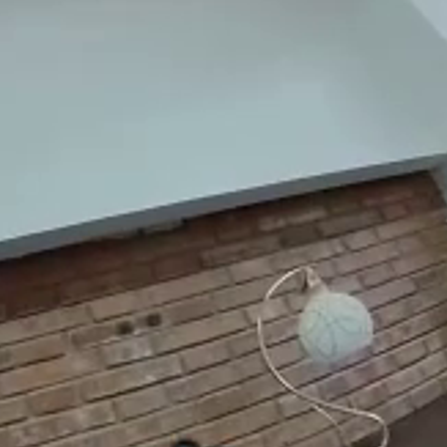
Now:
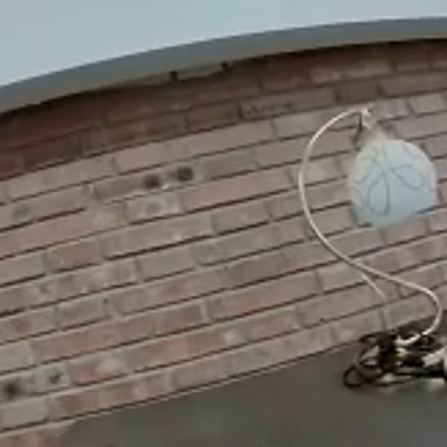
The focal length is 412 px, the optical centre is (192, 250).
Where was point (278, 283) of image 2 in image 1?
[243, 415]
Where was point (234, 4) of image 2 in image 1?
[192, 169]
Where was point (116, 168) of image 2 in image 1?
[91, 316]
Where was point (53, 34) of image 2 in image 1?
[34, 197]
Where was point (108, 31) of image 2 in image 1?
[84, 196]
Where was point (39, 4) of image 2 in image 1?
[21, 167]
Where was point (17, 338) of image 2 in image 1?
out of view
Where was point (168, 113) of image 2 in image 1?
[136, 265]
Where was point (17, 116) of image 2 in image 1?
out of view
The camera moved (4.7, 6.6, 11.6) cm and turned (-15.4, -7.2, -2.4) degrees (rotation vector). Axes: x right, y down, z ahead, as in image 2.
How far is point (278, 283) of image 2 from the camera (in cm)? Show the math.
In image 1: (243, 415)
Lens distortion: too large to triangulate
Depth by eye ≈ 86.7 cm
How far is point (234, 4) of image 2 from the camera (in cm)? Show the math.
In image 1: (192, 169)
Lens distortion: too large to triangulate
Depth by eye ≈ 81.5 cm
